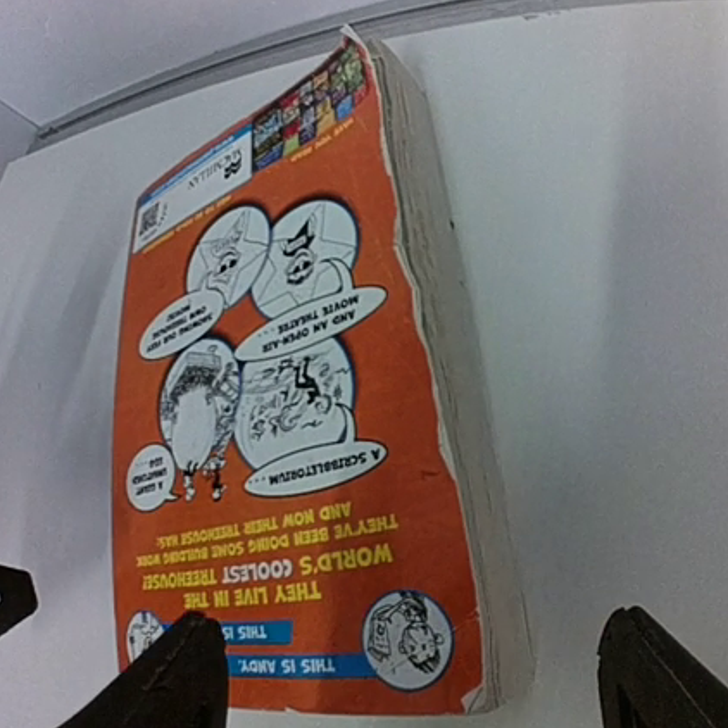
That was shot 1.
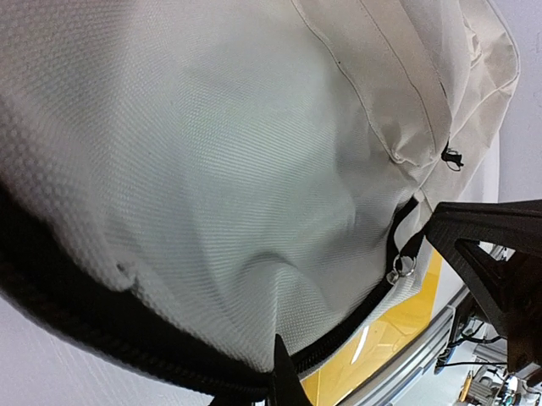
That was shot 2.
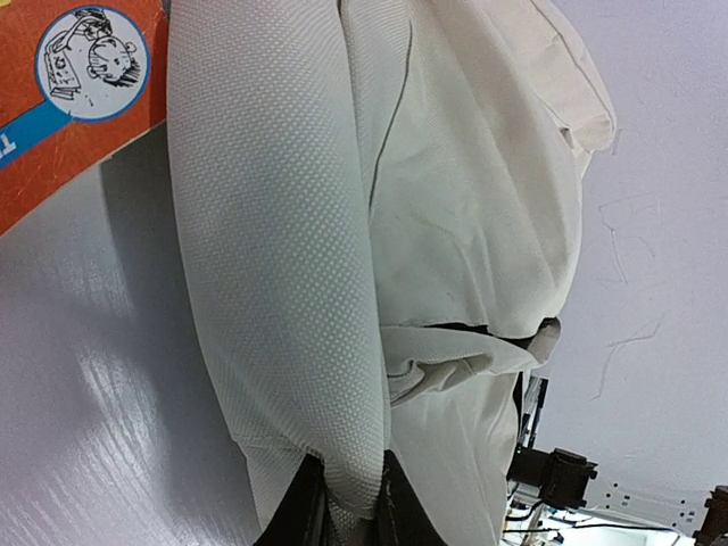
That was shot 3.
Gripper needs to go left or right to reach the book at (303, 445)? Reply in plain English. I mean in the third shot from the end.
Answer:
The answer is left.
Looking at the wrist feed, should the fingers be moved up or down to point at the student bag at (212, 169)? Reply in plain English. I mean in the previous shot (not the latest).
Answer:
Up, in the camera frame.
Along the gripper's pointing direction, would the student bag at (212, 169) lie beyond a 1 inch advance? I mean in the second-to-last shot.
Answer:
yes
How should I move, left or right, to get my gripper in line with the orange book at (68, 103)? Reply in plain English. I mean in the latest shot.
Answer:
The orange book at (68, 103)? left.
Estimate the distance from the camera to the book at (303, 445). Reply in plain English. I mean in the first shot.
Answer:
Depth: 5.8 inches.
